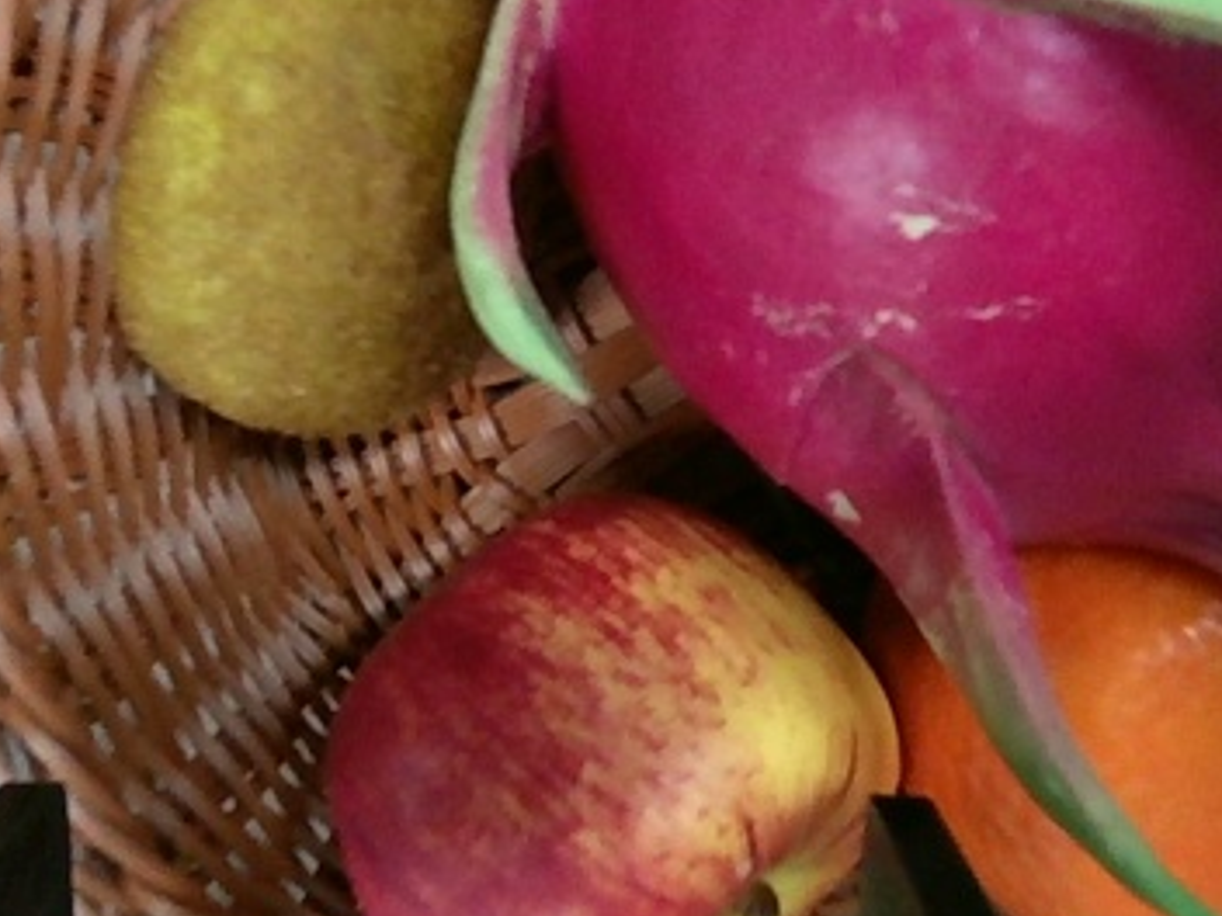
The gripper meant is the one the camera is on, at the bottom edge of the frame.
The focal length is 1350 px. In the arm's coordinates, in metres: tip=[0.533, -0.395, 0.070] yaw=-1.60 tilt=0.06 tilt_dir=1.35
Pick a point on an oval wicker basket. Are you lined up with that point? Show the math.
Oval wicker basket: at (161, 584)
Spot straight below the gripper: (467, 873)
Error right in the picture ≈ -0.047 m
Error up in the picture ≈ 0.030 m
Picture right, in the arm's axes = (cos(yaw), sin(yaw)) = (cos(-1.60), sin(-1.60)) = (-0.029, -1.000)
Picture up, in the arm's axes = (-sin(yaw), cos(yaw)) = (1.000, -0.029)
Move = error right × picture right + error up × picture up = -0.047 × (-0.029, -1.000) + 0.030 × (1.000, -0.029) = (0.031, 0.046) m
Target = tip + move = (0.533, -0.395) + (0.031, 0.046) = (0.564, -0.349) m
Distance to move = √(0.031² + 0.046²) = 0.055 m
Lined up (within 0.02 m)? 0.055 ≥ 0.02, so no
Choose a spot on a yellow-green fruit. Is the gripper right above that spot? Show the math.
Yellow-green fruit: at (289, 296)
Spot straight below the gripper: (467, 873)
Error right in the picture ≈ -0.021 m
Error up in the picture ≈ 0.070 m
Picture right, in the arm's axes = (cos(yaw), sin(yaw)) = (cos(-1.60), sin(-1.60)) = (-0.029, -1.000)
Picture up, in the arm's axes = (-sin(yaw), cos(yaw)) = (1.000, -0.029)
Move = error right × picture right + error up × picture up = -0.021 × (-0.029, -1.000) + 0.070 × (1.000, -0.029) = (0.071, 0.019) m
Target = tip + move = (0.533, -0.395) + (0.071, 0.019) = (0.604, -0.376) m
Distance to move = √(0.071² + 0.019²) = 0.073 m
Lined up (within 0.02 m)? 0.073 ≥ 0.02, so no
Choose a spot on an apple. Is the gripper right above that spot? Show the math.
Apple: at (605, 765)
Spot straight below the gripper: (467, 873)
Error right in the picture ≈ 0.017 m
Error up in the picture ≈ 0.018 m
Picture right, in the arm's axes = (cos(yaw), sin(yaw)) = (cos(-1.60), sin(-1.60)) = (-0.029, -1.000)
Picture up, in the arm's axes = (-sin(yaw), cos(yaw)) = (1.000, -0.029)
Move = error right × picture right + error up × picture up = 0.017 × (-0.029, -1.000) + 0.018 × (1.000, -0.029) = (0.018, -0.018) m
Target = tip + move = (0.533, -0.395) + (0.018, -0.018) = (0.551, -0.413) m
Distance to move = √(0.018² + (-0.018)²) = 0.025 m
Lined up (within 0.02 m)? 0.025 ≥ 0.02, so no
